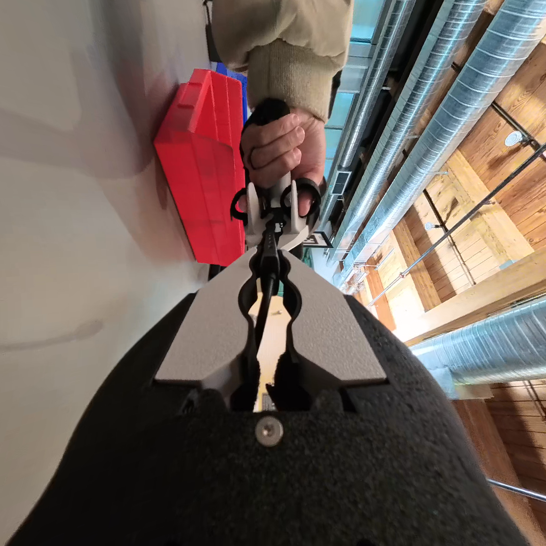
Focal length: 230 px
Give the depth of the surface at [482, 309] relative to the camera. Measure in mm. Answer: 2175 mm
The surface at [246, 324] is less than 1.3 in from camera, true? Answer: No
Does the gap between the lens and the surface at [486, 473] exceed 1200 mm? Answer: Yes
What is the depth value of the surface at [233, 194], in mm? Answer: 344 mm
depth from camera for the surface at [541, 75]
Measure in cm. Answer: 215.0 cm
